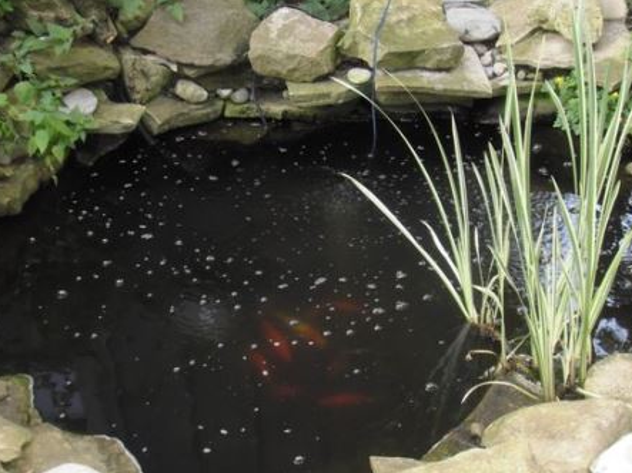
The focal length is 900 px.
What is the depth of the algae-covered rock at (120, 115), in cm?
359.4
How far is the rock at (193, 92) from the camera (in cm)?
379.2
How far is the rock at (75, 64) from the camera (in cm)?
388.8
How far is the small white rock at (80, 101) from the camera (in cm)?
352.1
